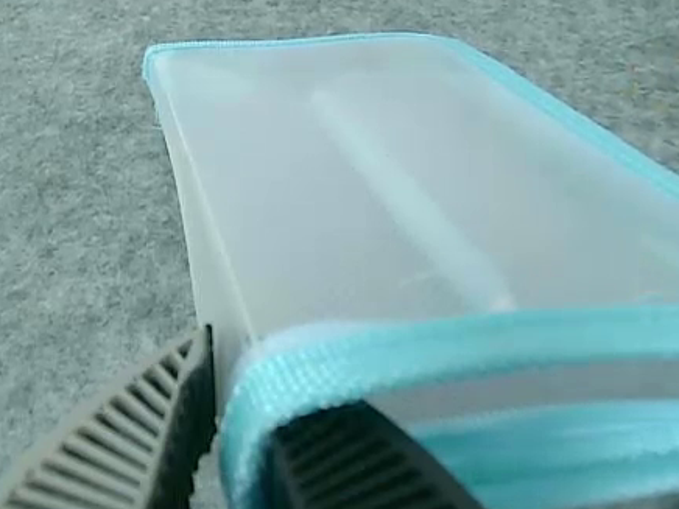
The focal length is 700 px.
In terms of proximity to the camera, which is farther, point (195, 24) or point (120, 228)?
point (195, 24)

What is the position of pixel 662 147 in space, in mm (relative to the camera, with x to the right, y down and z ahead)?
(116, -39, 263)

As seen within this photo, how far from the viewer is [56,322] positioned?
0.726 feet

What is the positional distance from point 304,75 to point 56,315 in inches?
4.96

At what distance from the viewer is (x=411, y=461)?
96 mm

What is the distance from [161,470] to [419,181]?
5.80 inches

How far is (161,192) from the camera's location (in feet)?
0.833

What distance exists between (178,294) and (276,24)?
15.0cm

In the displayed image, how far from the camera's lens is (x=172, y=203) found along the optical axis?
0.821 ft

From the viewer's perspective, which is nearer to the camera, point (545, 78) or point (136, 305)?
point (136, 305)

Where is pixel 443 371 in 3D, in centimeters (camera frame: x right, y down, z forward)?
(1.6, 1.8, 10.9)

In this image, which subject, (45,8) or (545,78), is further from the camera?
(45,8)

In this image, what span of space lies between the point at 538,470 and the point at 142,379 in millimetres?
77

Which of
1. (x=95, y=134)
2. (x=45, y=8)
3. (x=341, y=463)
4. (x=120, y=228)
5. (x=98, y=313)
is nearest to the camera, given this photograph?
(x=341, y=463)

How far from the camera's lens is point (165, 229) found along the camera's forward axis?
0.243 meters

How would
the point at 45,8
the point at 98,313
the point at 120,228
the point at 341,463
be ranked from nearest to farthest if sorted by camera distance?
the point at 341,463
the point at 98,313
the point at 120,228
the point at 45,8

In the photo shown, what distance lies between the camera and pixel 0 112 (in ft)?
0.929

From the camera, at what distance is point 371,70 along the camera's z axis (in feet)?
0.886

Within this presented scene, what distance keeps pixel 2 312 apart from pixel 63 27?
158 millimetres

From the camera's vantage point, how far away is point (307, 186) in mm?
215

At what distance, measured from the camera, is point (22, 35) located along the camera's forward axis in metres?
0.316

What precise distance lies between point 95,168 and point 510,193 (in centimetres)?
15.2

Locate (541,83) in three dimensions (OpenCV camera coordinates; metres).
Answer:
(0.080, -0.069, 0.286)
